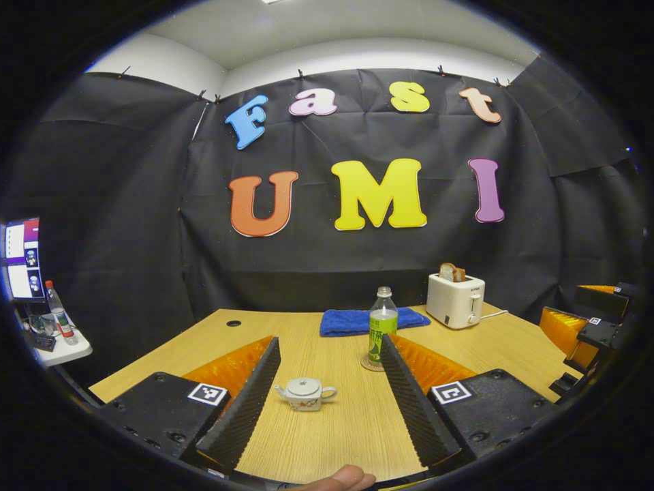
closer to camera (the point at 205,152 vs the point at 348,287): the point at 348,287
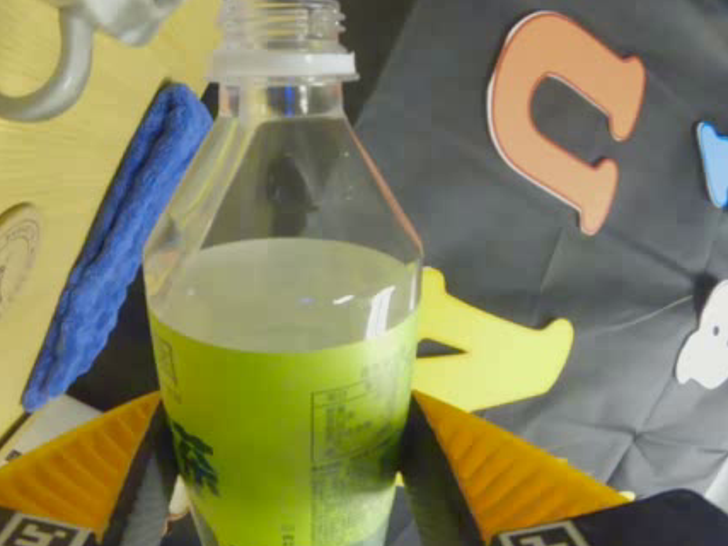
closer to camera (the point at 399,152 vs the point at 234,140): the point at 234,140
